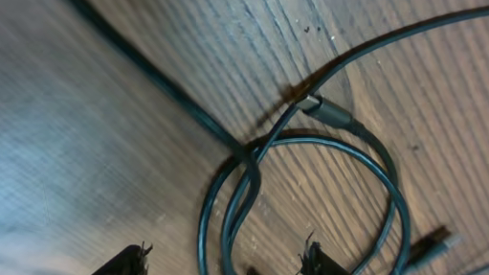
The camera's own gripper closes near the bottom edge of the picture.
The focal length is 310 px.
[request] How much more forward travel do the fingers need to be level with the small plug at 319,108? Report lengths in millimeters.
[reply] 68 mm.
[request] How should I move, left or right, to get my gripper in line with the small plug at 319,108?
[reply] Right.
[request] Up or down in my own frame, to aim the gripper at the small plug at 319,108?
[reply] Up.
